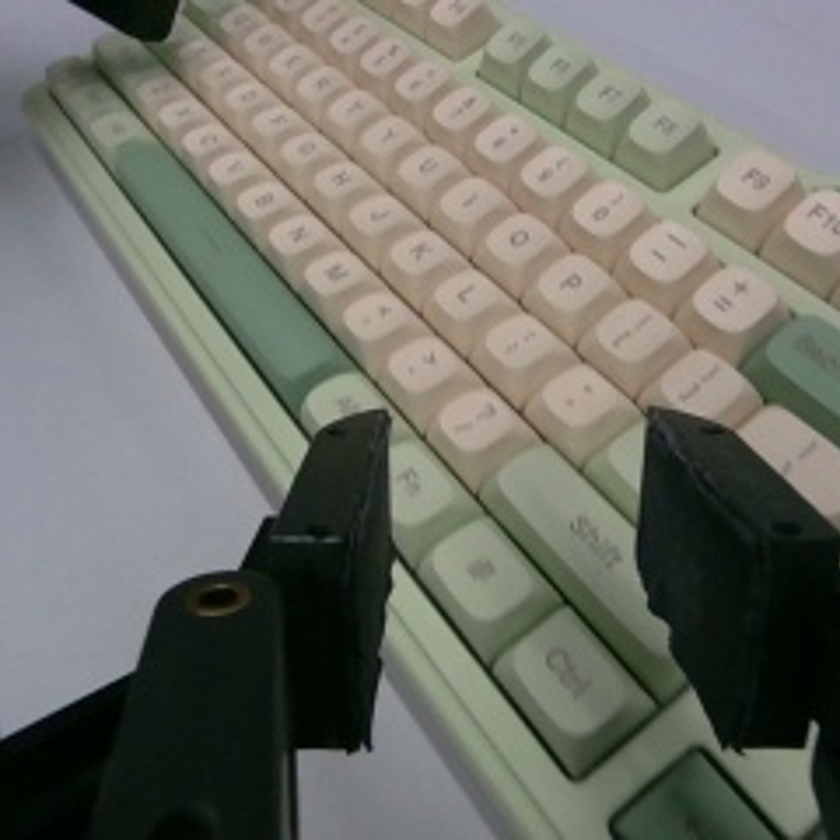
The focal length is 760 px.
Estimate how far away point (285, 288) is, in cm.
18.9
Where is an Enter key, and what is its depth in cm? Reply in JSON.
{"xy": [813, 372], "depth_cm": 14.2}
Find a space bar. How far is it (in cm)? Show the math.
Position in the image: (278, 334)
Edges: (196, 290), (249, 249)
Apparent size = √((249 − 196)² + (290 − 249)²) = 67 px
Real size ≈ 1.7 cm
Distance = focal length × real size ÷ apparent size = 760 × 1.7 ÷ 67 = 19.3 cm
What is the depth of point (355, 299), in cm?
18.0
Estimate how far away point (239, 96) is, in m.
0.233
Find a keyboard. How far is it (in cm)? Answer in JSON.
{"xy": [439, 229], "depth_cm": 19.1}
